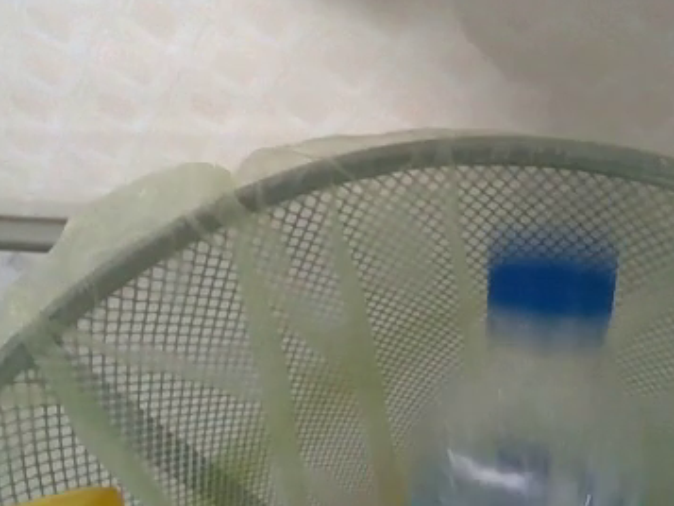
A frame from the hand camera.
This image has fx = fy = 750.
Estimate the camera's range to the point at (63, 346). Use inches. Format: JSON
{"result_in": 7.4}
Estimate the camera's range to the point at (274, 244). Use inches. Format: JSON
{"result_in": 7.8}
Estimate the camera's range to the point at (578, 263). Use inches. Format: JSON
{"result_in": 7.6}
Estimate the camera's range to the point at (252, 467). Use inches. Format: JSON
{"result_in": 10.4}
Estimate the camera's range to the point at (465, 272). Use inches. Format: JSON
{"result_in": 8.3}
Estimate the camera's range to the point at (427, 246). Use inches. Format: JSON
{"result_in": 8.0}
